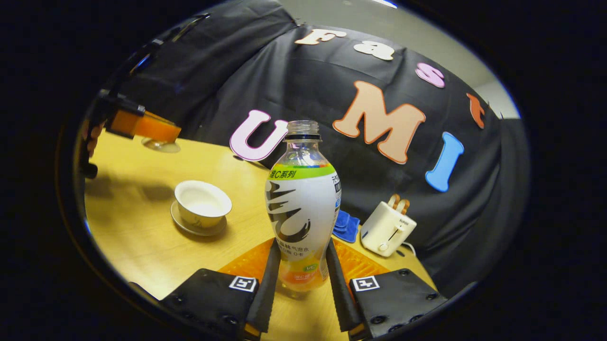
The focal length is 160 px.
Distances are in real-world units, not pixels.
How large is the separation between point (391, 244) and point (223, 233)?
1.713 feet

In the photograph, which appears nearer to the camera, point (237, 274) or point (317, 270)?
point (237, 274)

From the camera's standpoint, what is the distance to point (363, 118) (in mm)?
632

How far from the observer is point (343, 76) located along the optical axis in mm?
631

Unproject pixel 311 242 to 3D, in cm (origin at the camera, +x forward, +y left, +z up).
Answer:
(10.5, -0.6, -5.9)

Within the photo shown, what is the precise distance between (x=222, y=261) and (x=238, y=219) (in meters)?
0.134

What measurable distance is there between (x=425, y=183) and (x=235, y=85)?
1302 mm

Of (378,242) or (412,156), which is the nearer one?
(378,242)

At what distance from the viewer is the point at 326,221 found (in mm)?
105

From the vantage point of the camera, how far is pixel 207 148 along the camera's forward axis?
61.4 centimetres

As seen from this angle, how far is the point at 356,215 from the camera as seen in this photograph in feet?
2.387

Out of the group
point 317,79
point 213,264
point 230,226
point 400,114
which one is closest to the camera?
point 213,264

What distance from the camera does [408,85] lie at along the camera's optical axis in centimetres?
54.3

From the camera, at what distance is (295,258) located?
0.361 ft

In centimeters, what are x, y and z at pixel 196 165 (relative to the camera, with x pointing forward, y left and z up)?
(39.9, 34.7, 3.3)

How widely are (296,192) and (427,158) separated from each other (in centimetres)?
81.6

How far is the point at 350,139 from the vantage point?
2.230 ft

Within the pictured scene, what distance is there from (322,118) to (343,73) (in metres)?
0.333

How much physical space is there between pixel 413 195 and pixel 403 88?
0.652 meters

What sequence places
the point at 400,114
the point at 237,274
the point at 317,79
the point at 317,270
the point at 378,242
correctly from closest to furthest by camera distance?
the point at 237,274 → the point at 317,270 → the point at 378,242 → the point at 400,114 → the point at 317,79

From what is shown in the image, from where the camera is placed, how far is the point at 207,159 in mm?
499

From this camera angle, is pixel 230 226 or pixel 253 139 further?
pixel 253 139

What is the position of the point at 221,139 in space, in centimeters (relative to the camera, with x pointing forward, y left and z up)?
(81.3, 50.6, 23.8)
